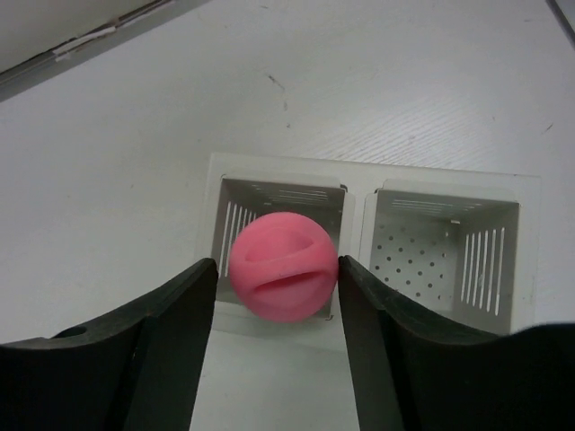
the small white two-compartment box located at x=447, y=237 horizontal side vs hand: right
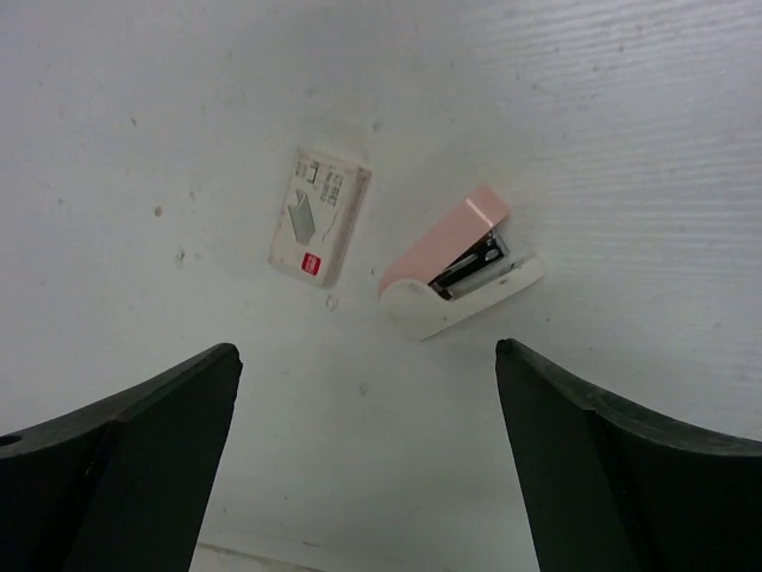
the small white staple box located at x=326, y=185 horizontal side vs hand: left
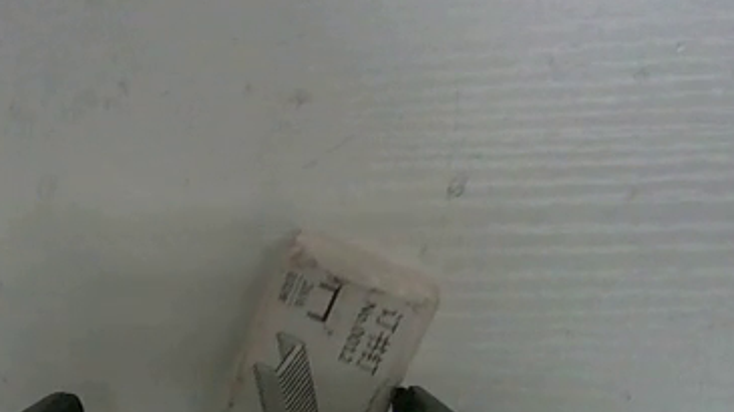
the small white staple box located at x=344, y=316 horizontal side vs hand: right
